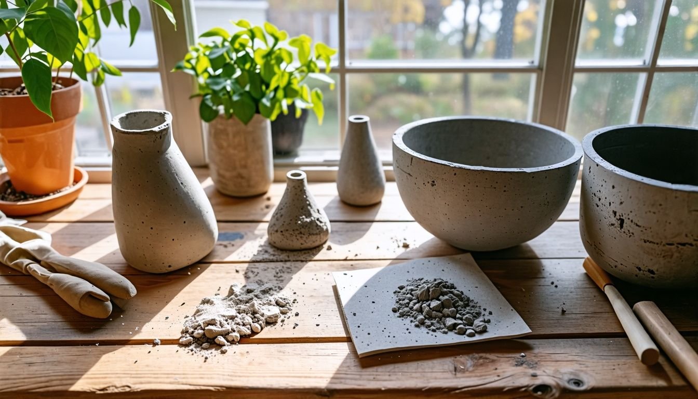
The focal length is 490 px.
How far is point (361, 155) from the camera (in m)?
0.997
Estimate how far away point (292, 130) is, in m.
1.168
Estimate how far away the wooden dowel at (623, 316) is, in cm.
64.6
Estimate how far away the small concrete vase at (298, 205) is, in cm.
84.5
